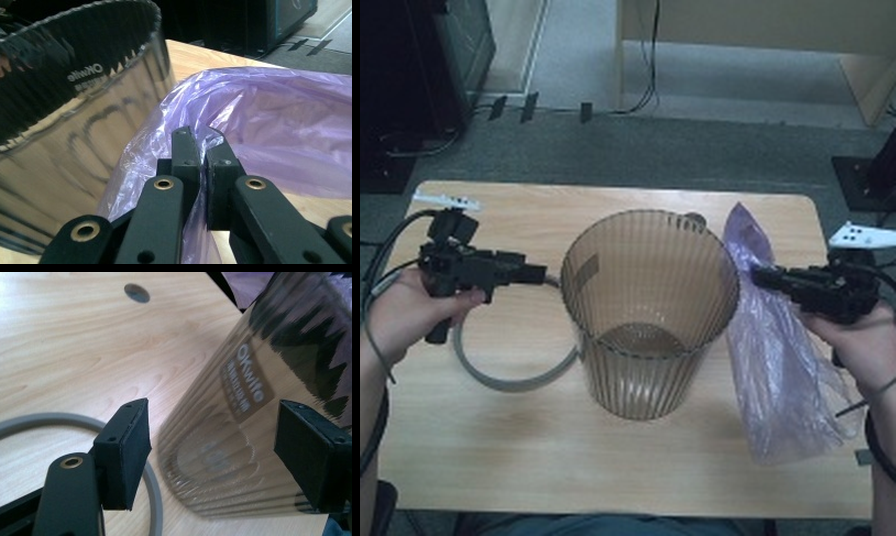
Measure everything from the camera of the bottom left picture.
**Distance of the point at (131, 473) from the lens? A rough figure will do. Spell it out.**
Eight centimetres

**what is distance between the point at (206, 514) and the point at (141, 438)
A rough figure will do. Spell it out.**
Twenty-two centimetres

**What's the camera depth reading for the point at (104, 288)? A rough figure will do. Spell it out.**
Forty-two centimetres

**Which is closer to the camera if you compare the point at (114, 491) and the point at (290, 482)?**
The point at (114, 491)

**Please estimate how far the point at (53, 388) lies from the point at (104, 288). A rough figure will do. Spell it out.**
Twenty-two centimetres

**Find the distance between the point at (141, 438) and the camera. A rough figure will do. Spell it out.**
Nine centimetres

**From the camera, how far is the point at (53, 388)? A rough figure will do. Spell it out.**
Twenty-nine centimetres

